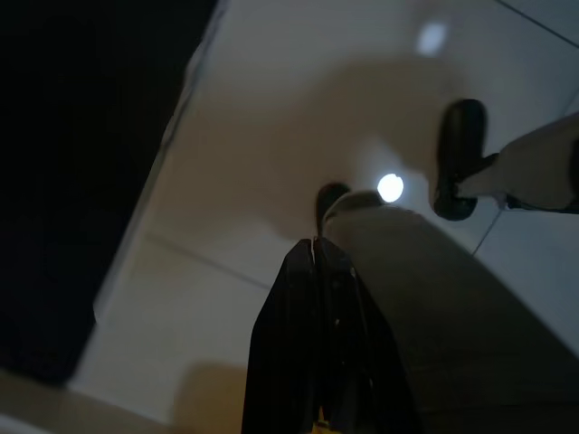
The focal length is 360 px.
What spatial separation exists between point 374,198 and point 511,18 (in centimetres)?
43.5

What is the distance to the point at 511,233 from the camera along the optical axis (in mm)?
601

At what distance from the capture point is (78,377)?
63.7 centimetres

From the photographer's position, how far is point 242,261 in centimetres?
60.2

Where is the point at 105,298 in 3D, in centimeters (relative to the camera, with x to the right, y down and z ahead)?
(-30.8, 13.6, 60.0)

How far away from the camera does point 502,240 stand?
60.3cm

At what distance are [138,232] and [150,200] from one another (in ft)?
0.190

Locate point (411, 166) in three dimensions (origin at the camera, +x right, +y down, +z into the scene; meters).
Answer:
(0.192, -0.081, 0.573)

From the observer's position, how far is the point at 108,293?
0.598 meters

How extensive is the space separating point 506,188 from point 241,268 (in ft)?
1.311

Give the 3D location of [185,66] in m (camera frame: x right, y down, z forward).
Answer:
(-0.150, -0.219, 0.520)

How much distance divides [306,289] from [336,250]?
18 mm

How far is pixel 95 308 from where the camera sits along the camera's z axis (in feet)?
1.975

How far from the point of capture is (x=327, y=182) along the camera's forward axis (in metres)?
0.578

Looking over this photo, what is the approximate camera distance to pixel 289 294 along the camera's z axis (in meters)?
0.079

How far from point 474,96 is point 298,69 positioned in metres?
0.274

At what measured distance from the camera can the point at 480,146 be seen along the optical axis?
22.07 inches
